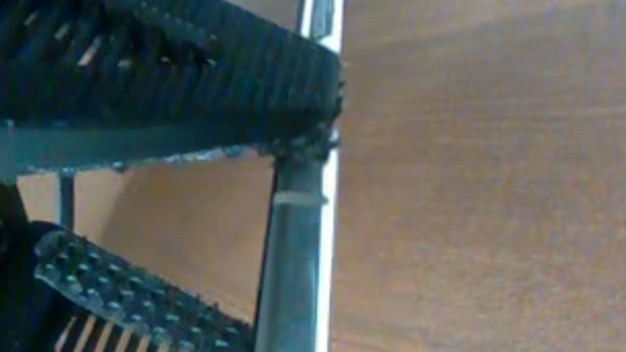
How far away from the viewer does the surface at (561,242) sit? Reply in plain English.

The depth is 15.0 inches.

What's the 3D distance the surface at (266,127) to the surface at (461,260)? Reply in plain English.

Somewhere around 14.3 inches.

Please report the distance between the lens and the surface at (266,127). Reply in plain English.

Its depth is about 3.2 inches.

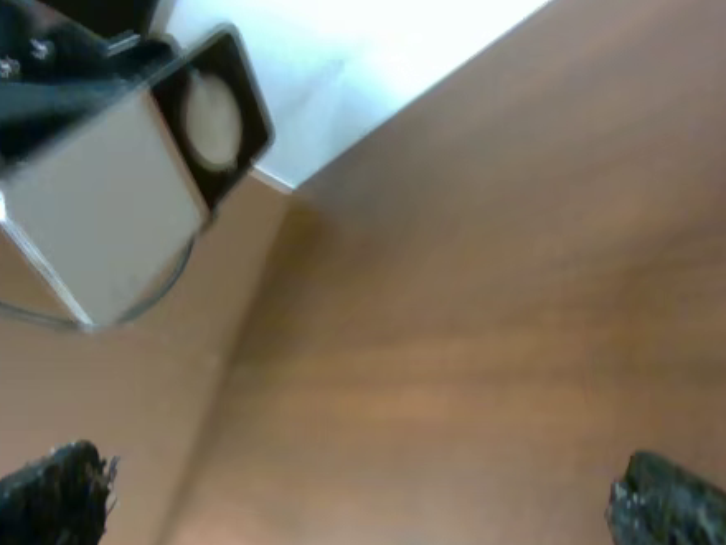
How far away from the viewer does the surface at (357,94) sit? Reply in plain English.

The depth is 34.2 inches.

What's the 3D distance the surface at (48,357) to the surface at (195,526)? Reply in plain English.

Somewhere around 15.0 inches.

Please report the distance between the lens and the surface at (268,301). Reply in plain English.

Its depth is about 38.8 inches.

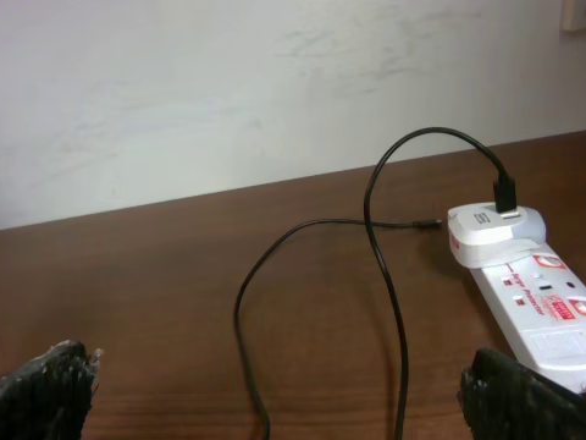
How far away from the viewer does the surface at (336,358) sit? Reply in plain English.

The depth is 12.2 inches.

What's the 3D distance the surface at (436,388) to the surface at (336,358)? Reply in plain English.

Somewhere around 2.9 inches.

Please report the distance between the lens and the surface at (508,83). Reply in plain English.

Its depth is about 21.6 inches.

